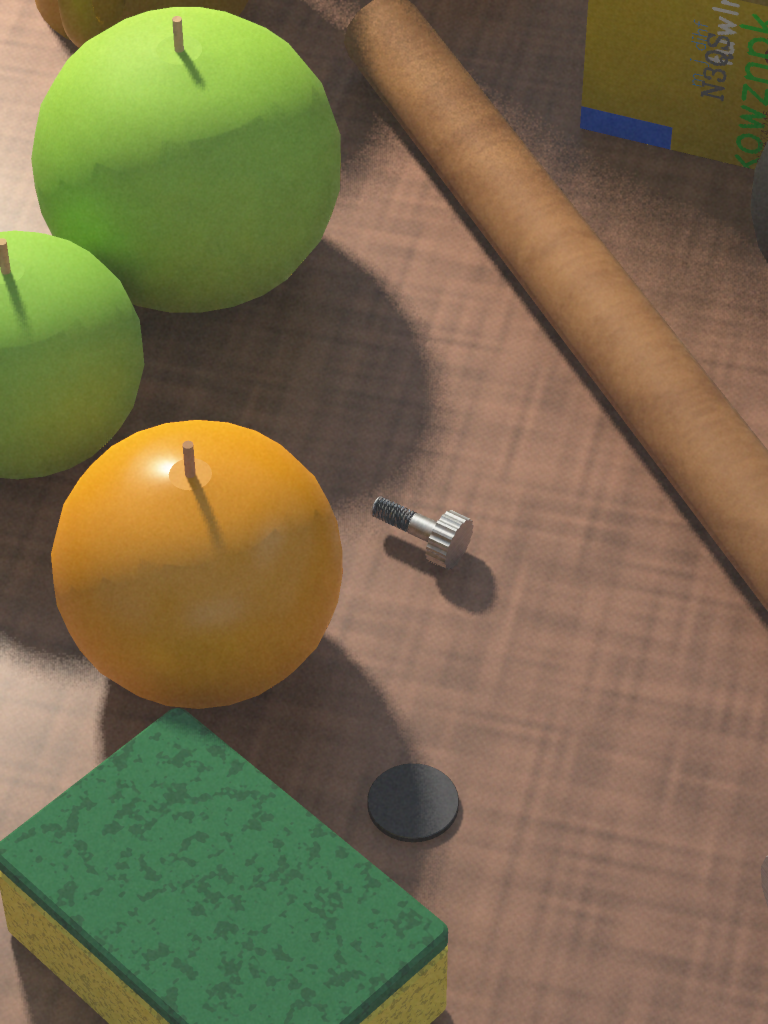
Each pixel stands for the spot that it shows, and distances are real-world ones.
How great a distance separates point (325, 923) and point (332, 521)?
0.107m

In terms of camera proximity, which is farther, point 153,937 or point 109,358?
point 109,358

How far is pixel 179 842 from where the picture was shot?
24.42 inches

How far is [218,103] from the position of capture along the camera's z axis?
2.375 ft

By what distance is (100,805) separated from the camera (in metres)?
0.627

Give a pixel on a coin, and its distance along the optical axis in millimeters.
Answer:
[413,802], 665 millimeters

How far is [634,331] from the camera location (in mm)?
737

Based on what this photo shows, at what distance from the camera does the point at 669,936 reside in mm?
643

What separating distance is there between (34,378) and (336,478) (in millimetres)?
89

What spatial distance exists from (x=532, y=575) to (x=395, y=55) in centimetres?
18.4

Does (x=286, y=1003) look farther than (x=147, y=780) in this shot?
No

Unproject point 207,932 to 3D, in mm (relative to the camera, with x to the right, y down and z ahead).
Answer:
(-38, 91, 605)

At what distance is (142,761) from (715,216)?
26.7cm

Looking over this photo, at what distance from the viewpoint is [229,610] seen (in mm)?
643

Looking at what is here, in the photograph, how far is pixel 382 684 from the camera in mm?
692

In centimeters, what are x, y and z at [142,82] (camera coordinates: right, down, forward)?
(-6.3, -11.2, 72.6)

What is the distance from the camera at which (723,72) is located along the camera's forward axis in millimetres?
793
